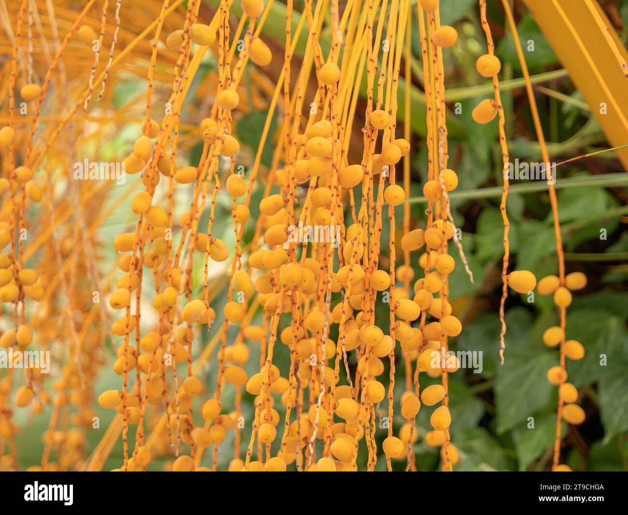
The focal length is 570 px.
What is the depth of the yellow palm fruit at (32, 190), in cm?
49.4
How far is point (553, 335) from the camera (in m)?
0.536
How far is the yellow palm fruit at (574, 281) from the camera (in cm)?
54.8
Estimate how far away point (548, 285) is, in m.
0.531
